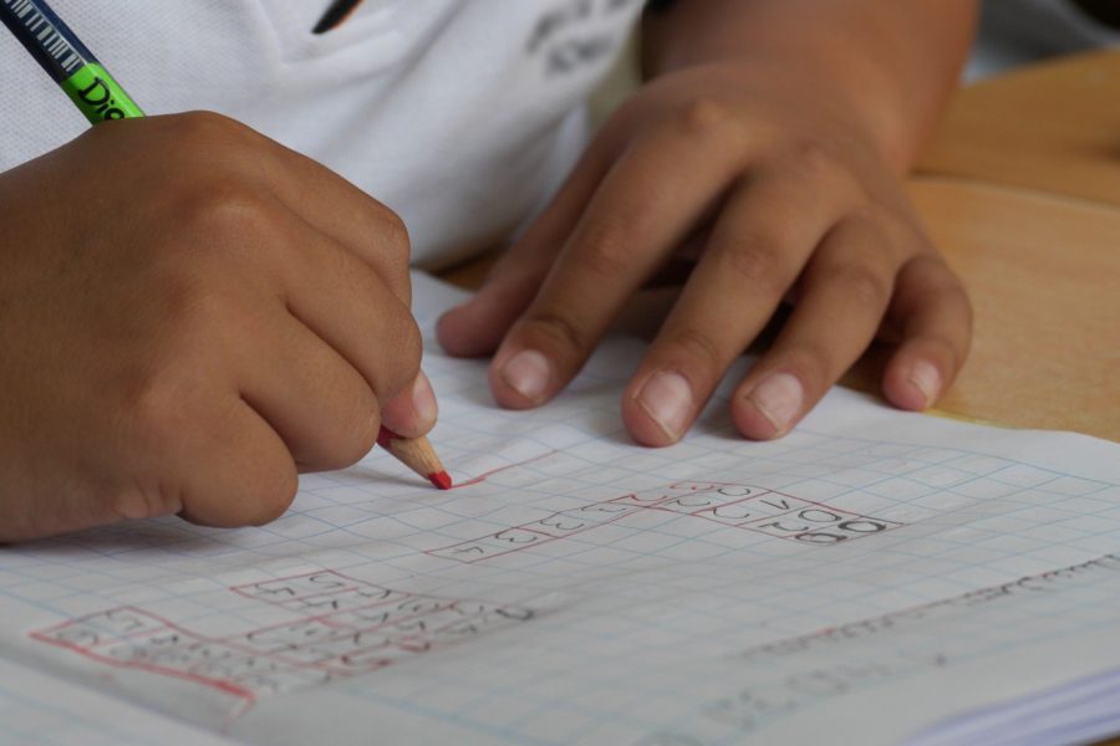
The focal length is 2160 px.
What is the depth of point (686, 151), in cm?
37.8
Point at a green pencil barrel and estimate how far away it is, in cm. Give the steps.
Pixel: (100, 95)
Opposite edges: (69, 77), (142, 116)
Size in the image = √((142 − 69)² + (116 − 77)²) = 83 px
True size ≈ 1.2 cm
Distance = focal length × true size / size in the image = 2160 × 1.2 / 83 = 31.2 cm
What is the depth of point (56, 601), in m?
0.28
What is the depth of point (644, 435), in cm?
33.8
